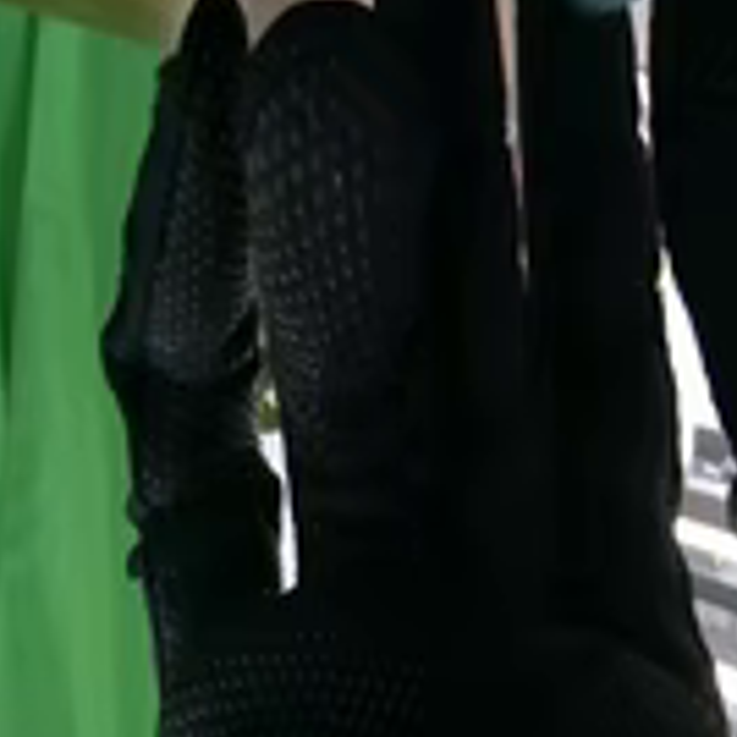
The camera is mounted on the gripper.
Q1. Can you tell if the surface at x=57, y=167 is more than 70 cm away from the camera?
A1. Yes.

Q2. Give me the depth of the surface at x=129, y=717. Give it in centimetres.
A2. ~142.8 cm.

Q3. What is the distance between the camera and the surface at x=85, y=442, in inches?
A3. ~51.1 in.

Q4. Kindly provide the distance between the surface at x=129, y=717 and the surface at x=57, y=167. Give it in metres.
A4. ~0.678 m.

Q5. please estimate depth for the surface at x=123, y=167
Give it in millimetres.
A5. ~1323 mm.

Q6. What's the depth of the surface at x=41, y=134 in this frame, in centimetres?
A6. ~116.7 cm.

